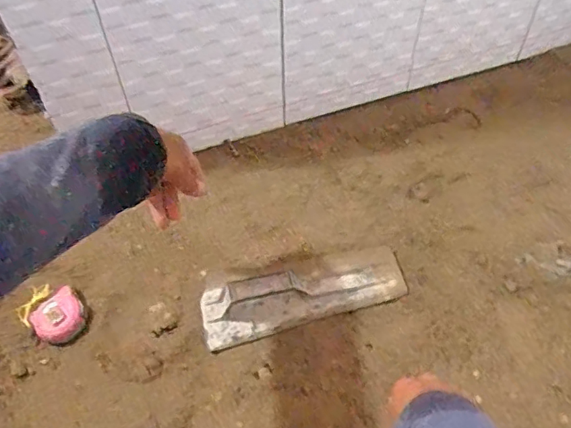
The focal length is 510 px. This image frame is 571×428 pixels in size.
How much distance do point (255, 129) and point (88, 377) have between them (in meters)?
0.49

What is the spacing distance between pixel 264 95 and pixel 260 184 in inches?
5.98

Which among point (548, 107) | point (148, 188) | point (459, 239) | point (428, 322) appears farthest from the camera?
point (548, 107)

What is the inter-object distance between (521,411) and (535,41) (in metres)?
0.73

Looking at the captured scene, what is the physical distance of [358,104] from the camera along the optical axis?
0.98 m

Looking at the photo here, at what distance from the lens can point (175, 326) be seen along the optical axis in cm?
72.2

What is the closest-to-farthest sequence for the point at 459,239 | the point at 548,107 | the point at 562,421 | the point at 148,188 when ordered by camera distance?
the point at 148,188
the point at 562,421
the point at 459,239
the point at 548,107

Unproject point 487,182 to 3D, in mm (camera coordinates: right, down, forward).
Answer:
(346, -55, 881)

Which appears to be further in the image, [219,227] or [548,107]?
[548,107]

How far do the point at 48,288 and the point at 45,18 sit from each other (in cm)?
37.4

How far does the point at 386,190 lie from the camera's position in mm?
873

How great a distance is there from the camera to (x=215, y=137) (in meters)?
0.91

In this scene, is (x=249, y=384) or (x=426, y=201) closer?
(x=249, y=384)

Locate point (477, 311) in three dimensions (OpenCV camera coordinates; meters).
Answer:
(0.274, 0.140, 0.736)

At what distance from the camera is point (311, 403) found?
66.1 cm

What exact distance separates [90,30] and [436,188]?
0.59 meters

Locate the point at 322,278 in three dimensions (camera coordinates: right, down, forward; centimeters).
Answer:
(5.4, 9.5, 75.4)

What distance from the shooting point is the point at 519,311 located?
0.73 metres

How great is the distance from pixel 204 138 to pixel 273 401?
1.512ft

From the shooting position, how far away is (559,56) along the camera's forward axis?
1.08m

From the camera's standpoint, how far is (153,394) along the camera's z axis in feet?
2.19

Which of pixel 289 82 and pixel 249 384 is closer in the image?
pixel 249 384

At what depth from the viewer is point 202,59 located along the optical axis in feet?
2.56
